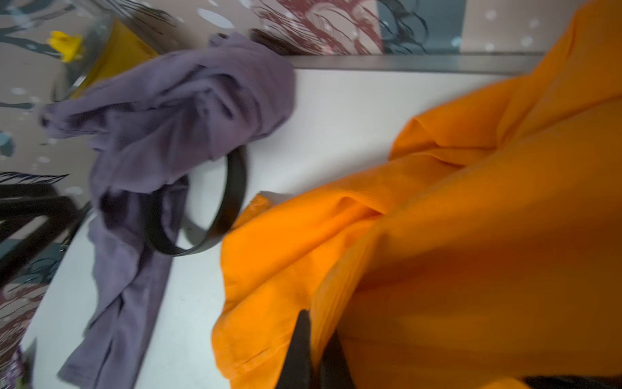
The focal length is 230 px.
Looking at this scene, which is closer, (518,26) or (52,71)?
(518,26)

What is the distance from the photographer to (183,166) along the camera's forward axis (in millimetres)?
272

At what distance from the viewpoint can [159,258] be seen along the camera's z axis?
1.083 feet

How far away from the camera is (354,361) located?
96 mm

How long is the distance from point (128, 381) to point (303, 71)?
44.3 centimetres

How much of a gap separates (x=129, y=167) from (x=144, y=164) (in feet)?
0.058

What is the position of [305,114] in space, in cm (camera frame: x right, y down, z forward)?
(-0.7, -9.7, 29.9)

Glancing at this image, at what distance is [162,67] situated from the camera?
249 millimetres

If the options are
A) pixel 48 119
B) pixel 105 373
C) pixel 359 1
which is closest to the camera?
pixel 359 1

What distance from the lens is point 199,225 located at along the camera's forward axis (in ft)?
1.080

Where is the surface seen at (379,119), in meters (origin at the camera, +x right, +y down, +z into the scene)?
(0.076, -0.077, 0.251)

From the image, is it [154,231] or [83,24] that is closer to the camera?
[154,231]

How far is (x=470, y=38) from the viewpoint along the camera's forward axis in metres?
0.237

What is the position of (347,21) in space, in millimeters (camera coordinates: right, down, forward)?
(46, -202, 282)

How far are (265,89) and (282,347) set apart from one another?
241mm

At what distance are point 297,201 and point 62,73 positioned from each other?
50.4 centimetres

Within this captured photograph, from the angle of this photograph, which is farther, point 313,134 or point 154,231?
point 154,231

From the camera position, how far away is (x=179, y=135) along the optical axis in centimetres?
26.7

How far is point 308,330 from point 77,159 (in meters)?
0.679

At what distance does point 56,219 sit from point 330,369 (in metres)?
0.181

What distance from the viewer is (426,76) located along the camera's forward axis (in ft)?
0.789

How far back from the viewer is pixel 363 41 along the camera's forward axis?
0.974 ft

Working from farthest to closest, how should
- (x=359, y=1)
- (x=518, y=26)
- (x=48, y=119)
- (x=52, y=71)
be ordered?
(x=52, y=71), (x=48, y=119), (x=359, y=1), (x=518, y=26)
